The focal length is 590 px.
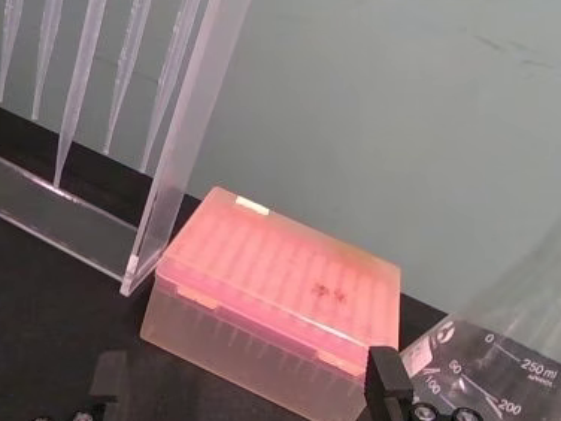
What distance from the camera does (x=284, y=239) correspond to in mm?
320

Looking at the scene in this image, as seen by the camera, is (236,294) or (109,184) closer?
(236,294)

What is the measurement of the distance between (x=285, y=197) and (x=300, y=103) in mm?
121

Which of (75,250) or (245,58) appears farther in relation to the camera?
(245,58)

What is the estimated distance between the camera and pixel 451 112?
647 mm

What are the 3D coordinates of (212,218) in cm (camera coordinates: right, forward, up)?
(-3.6, 31.0, -0.4)

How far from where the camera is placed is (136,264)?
30.6 cm

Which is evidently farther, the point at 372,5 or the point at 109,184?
the point at 372,5

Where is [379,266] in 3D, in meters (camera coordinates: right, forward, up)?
(0.053, 0.335, -0.030)

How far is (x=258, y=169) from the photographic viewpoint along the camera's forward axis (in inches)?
28.43

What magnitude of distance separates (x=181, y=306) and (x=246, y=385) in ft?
0.176

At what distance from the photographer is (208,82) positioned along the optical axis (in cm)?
27.3

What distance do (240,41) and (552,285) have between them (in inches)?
18.76

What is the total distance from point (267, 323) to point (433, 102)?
442 mm

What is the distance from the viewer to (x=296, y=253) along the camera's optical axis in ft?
1.027

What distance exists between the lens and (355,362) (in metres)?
0.271

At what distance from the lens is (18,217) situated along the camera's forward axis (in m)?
0.326
